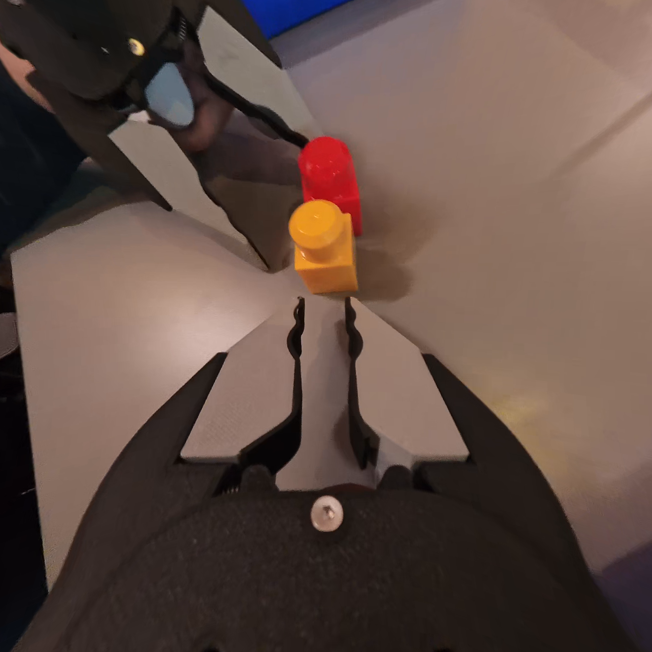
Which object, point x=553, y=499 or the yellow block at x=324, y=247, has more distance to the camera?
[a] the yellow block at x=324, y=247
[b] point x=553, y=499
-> a
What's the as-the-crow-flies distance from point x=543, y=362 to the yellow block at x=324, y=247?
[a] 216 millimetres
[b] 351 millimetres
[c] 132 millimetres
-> c
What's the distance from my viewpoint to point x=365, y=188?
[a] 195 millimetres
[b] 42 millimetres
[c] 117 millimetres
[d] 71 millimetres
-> a
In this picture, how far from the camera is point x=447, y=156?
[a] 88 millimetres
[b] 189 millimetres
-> b
